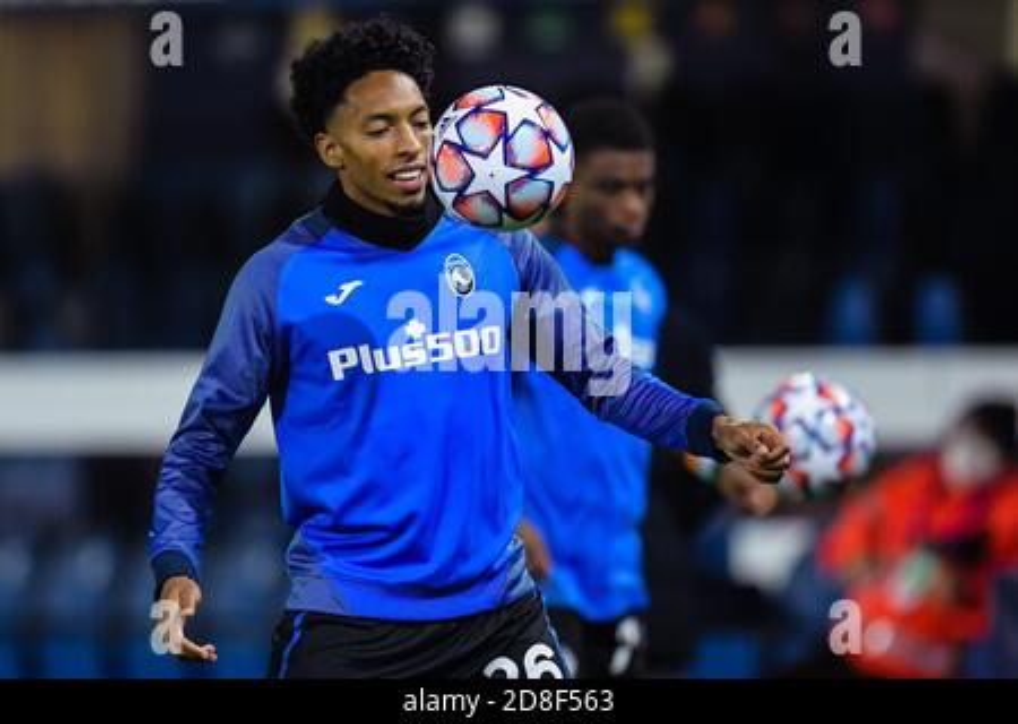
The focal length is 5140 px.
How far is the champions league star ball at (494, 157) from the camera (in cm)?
1078.1
